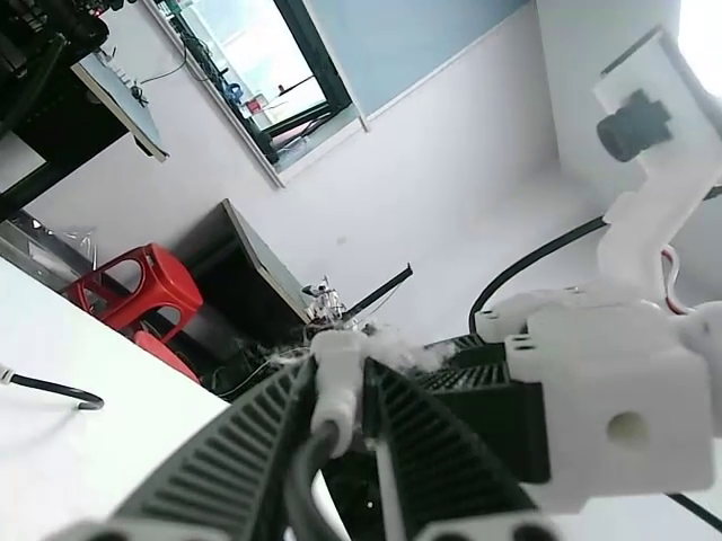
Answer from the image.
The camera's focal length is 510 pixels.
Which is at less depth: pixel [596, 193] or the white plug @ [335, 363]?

The white plug @ [335, 363].

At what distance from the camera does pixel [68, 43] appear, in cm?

98.1 cm.

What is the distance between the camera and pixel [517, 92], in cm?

262.9 cm.

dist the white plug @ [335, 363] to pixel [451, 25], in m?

2.477 m.

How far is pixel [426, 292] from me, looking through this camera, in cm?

293.5 cm.

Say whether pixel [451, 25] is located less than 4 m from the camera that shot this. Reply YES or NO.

YES.

